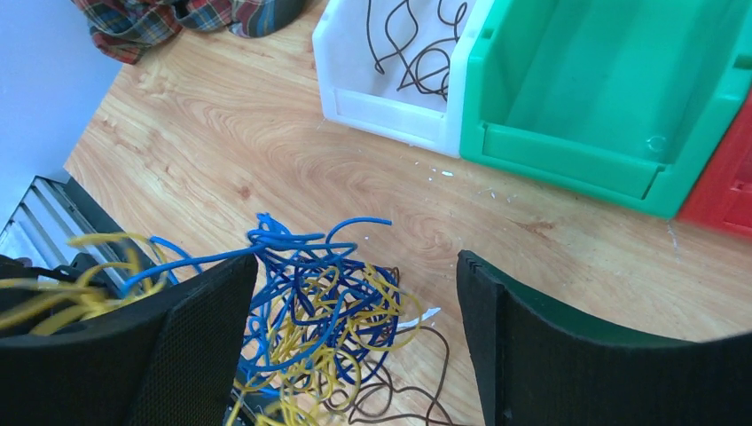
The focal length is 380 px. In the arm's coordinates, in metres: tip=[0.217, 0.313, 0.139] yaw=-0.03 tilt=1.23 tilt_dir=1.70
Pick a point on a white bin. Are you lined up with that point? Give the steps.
White bin: pixel (416, 117)
Going straight down, the gripper lands at: (445, 295)
Gap right in the picture ≈ 0.000 m
Gap up in the picture ≈ 0.114 m
Picture right, in the arm's axes = (cos(yaw), sin(yaw)) = (cos(-0.03), sin(-0.03)) = (1.000, -0.030)
Picture up, in the arm's axes = (-sin(yaw), cos(yaw)) = (0.030, 1.000)
Move = gap right × picture right + gap up × picture up = 0.000 × (1.000, -0.030) + 0.114 × (0.030, 1.000) = (0.003, 0.114) m
Goal = tip + move = (0.217, 0.313) + (0.003, 0.114) = (0.220, 0.427) m
Distance to move = √(0.003² + 0.114²) = 0.114 m
Lined up (within 0.02 m)? 0.114 ≥ 0.02, so no
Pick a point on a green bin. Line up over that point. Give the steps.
Green bin: pixel (607, 88)
Going straight down, the gripper lands at: (445, 295)
Gap right in the picture ≈ 0.119 m
Gap up in the picture ≈ 0.128 m
Picture right, in the arm's axes = (cos(yaw), sin(yaw)) = (cos(-0.03), sin(-0.03)) = (1.000, -0.030)
Picture up, in the arm's axes = (-sin(yaw), cos(yaw)) = (0.030, 1.000)
Move = gap right × picture right + gap up × picture up = 0.119 × (1.000, -0.030) + 0.128 × (0.030, 1.000) = (0.123, 0.124) m
Goal = tip + move = (0.217, 0.313) + (0.123, 0.124) = (0.340, 0.437) m
Distance to move = √(0.123² + 0.124²) = 0.175 m
Lined up already (within 0.02 m)? 0.175 ≥ 0.02, so no
